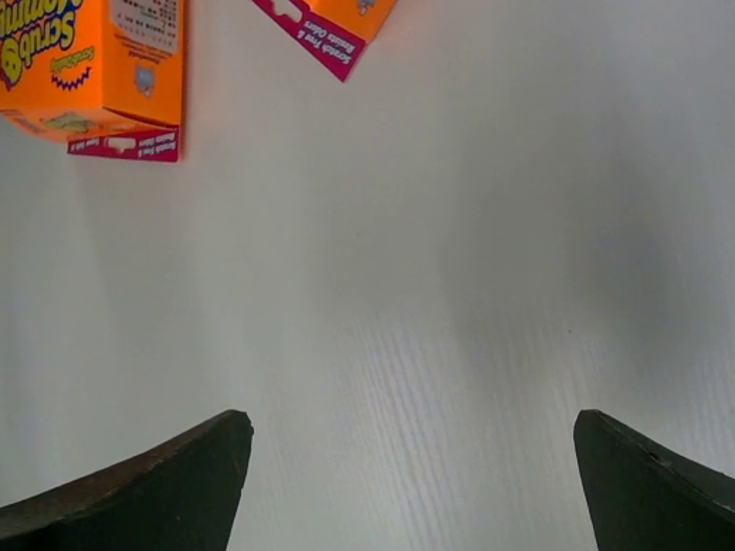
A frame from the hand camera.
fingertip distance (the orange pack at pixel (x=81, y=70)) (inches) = 9.2
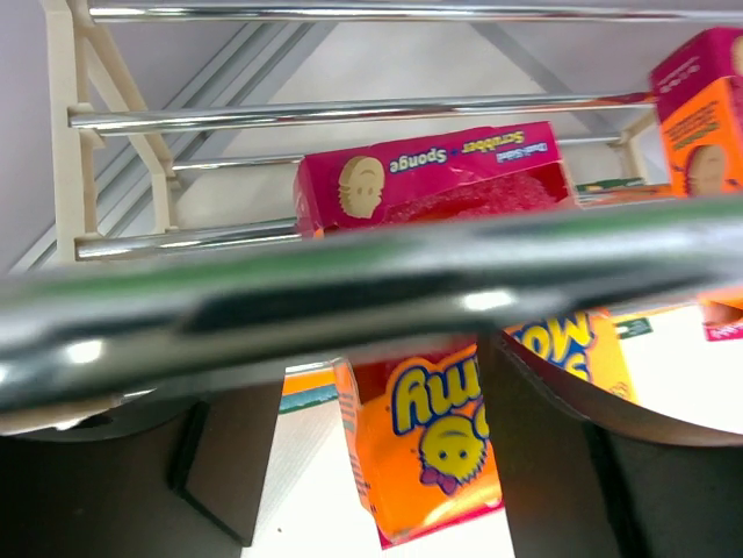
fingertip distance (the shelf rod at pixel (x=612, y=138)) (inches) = 16.4
